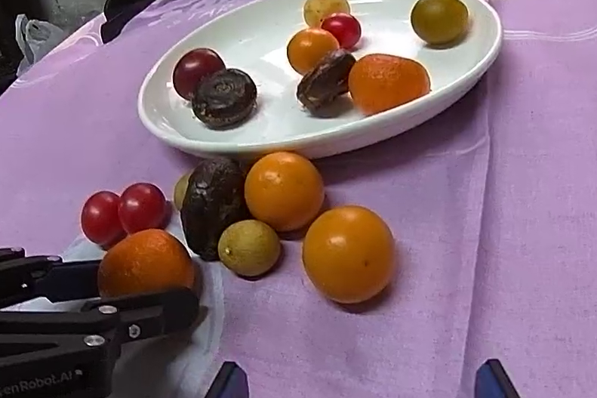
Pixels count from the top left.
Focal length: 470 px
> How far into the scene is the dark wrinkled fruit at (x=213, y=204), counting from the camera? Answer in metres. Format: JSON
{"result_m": 0.199}
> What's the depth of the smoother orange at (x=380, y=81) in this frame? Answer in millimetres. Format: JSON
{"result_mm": 232}
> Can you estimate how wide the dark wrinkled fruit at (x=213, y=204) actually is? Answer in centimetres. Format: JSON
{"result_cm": 3.0}
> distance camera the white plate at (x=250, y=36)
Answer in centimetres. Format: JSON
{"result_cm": 36.5}
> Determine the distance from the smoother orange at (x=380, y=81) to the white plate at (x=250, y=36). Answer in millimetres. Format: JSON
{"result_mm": 197}
